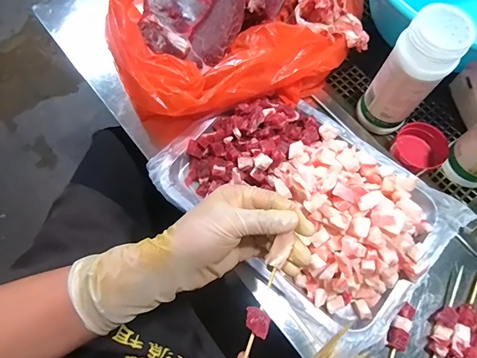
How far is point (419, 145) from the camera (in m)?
0.431
